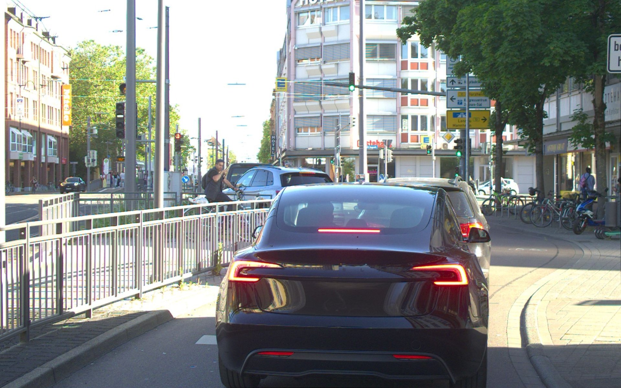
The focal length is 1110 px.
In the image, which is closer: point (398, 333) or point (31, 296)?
point (398, 333)

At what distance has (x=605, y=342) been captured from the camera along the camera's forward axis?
10055 mm

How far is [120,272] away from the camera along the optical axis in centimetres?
1092

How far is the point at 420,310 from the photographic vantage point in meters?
6.80

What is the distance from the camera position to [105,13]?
98.0 ft

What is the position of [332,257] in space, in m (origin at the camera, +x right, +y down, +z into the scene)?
(0.15, 0.42, 6.85)

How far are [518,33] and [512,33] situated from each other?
101 centimetres

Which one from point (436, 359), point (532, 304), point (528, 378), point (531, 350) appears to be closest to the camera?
point (436, 359)

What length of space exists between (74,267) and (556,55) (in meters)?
21.1

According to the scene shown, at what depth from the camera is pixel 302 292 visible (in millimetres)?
6897

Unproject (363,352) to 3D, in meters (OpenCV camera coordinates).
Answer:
(0.34, 0.99, 6.77)

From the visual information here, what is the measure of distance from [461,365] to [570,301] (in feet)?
22.2

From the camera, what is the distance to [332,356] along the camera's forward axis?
22.3 feet

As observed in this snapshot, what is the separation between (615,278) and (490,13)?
15.1 meters

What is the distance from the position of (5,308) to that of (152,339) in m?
1.99

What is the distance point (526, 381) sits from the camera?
8.45 m

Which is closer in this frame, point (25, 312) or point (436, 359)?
point (436, 359)

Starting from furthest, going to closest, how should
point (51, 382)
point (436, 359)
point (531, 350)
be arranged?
1. point (531, 350)
2. point (51, 382)
3. point (436, 359)

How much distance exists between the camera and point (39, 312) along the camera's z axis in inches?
355

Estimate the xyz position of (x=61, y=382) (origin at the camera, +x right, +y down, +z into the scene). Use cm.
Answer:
(-173, 134, 779)

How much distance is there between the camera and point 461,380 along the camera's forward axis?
694 cm

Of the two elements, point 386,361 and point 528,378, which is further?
point 528,378

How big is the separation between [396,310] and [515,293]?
25.5 feet
